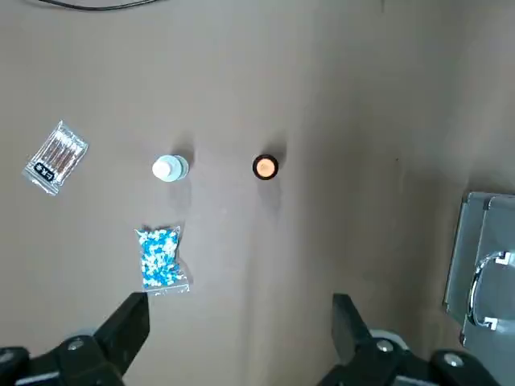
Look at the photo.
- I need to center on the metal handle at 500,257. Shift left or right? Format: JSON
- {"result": "right"}
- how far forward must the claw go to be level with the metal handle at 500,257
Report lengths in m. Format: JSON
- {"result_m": 0.268}
